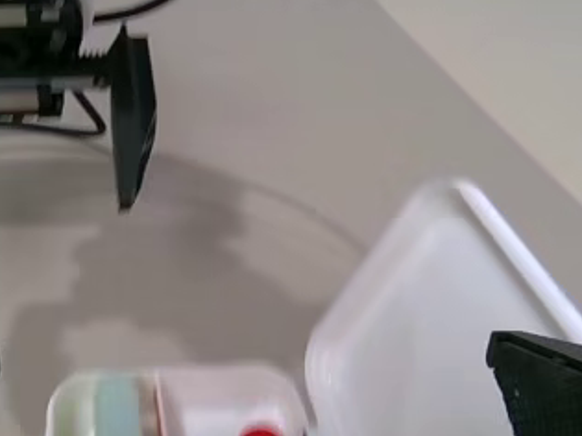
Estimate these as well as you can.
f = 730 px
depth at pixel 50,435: 9.5 in
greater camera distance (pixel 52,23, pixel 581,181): Pixel 581,181
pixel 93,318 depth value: 11.4 in
